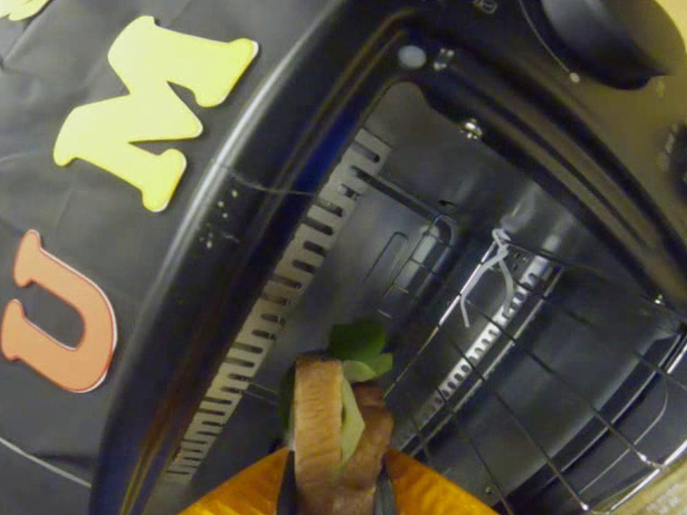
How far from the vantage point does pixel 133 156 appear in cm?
52.8

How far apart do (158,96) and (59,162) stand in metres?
0.230

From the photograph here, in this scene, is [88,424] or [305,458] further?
[88,424]

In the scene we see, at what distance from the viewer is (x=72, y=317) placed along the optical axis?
21.74 inches

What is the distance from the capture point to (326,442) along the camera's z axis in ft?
0.354

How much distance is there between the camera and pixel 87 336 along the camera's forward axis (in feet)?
1.817

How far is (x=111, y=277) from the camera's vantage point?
547 millimetres

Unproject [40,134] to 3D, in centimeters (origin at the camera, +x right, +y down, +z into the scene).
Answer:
(-56.2, -29.8, 53.3)

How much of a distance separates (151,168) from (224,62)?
21.6cm

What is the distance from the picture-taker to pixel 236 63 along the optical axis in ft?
1.619

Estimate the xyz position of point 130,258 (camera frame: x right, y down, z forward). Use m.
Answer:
(-0.331, -0.008, 0.545)

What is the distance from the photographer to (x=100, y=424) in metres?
0.560

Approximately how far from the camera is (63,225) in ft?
1.785

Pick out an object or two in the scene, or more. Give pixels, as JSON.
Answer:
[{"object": "wire rack", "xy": [584, 377]}, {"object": "black toaster oven", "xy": [514, 166]}]

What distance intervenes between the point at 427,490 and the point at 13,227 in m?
0.814

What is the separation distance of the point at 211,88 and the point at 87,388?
622mm

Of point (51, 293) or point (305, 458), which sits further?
point (51, 293)
